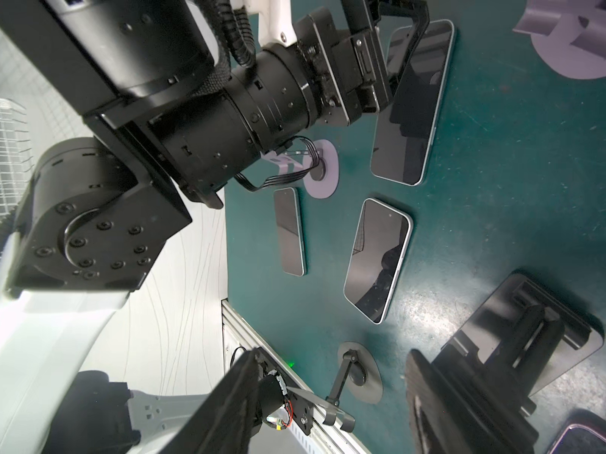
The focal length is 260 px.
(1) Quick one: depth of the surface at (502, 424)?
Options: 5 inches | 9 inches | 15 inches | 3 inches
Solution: 5 inches
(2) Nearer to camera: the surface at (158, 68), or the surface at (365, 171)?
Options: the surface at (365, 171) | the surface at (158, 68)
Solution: the surface at (158, 68)
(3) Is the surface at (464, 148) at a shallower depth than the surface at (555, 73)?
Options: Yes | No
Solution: No
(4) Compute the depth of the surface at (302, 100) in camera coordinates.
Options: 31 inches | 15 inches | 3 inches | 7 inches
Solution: 7 inches
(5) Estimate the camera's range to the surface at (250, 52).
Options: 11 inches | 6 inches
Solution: 6 inches
